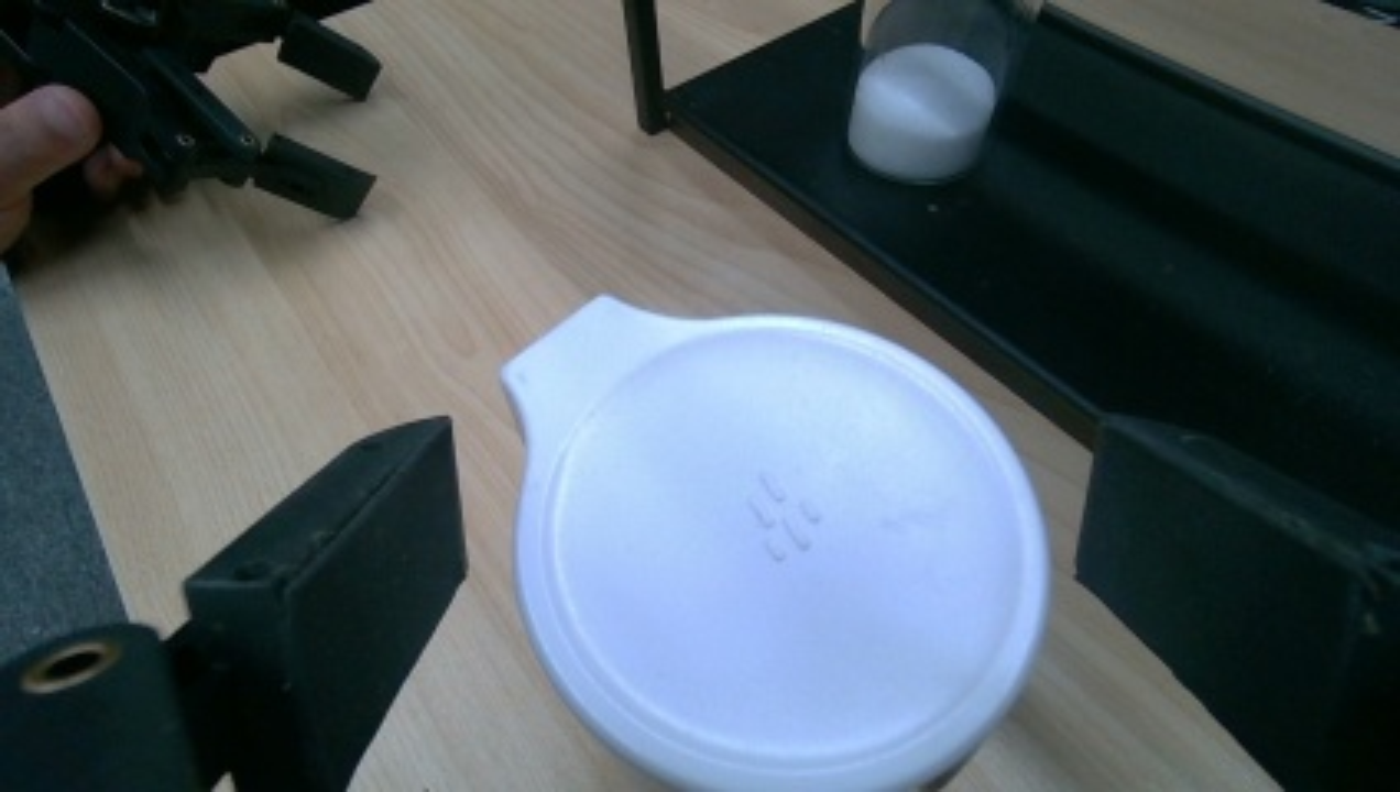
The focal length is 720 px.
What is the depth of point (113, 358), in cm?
26.5
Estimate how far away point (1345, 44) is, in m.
0.363
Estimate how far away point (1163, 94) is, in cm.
32.2
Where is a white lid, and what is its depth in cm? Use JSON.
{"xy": [784, 569], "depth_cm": 7.7}
